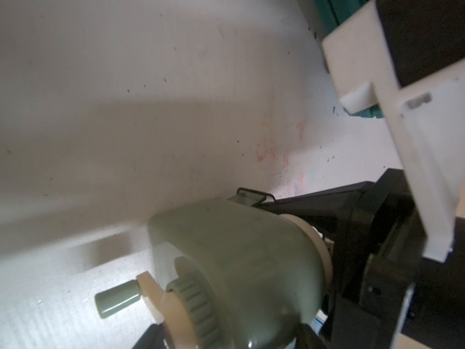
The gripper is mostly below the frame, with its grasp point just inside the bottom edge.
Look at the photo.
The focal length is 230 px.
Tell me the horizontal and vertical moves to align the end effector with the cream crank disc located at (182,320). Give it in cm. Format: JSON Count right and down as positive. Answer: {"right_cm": -1.6, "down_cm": -1.8}
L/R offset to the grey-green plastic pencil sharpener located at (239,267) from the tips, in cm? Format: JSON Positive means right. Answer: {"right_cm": 0.4}
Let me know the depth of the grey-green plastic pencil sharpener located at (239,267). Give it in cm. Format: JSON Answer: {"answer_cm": 8.5}
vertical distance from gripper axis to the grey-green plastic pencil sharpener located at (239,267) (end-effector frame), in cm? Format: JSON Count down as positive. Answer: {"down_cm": -3.1}
